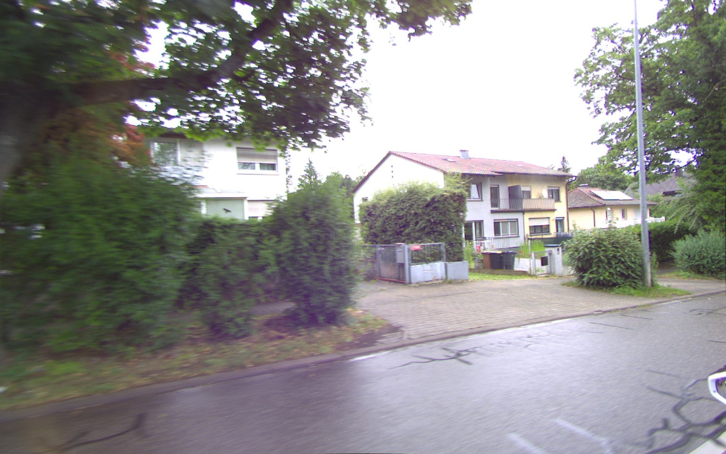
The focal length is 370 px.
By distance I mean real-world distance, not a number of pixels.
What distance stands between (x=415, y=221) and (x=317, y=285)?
24.6 feet

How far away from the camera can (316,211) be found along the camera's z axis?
6.39 metres

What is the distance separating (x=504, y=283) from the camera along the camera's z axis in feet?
35.9

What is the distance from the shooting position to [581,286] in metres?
10.9

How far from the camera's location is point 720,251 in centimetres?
1457

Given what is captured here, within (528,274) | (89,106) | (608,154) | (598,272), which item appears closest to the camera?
(89,106)

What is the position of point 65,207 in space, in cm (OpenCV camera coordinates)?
(-363, -25, 450)

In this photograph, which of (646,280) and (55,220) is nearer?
(55,220)

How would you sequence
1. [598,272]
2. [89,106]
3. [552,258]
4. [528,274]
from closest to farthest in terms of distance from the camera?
[89,106]
[598,272]
[528,274]
[552,258]

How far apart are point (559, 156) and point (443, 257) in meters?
68.3

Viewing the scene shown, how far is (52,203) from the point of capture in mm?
4678

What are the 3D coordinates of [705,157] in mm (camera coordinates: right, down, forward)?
(13933, -2818, 15253)

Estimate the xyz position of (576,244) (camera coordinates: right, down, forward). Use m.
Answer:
(6.39, 0.43, 11.27)

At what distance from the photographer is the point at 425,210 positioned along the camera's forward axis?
12.4 m

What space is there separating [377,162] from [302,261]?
95.0 feet

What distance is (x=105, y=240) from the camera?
4408 millimetres

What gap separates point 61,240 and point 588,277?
488 inches

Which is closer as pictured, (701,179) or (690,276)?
(690,276)

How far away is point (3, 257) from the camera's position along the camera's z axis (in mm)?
4727

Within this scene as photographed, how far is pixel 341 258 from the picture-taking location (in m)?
6.22

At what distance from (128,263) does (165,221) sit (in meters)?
0.68

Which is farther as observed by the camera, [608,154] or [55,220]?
[608,154]

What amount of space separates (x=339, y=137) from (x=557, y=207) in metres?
35.1
